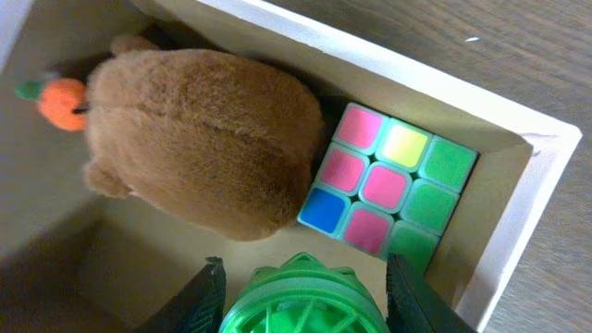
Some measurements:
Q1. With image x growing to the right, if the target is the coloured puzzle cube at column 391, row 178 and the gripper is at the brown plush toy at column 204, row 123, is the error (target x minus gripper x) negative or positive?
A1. Positive

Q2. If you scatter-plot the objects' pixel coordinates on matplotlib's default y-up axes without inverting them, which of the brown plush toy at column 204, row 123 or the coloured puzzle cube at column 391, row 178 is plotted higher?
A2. The coloured puzzle cube

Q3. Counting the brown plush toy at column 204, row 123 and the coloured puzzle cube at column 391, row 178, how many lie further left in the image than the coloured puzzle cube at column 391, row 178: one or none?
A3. One

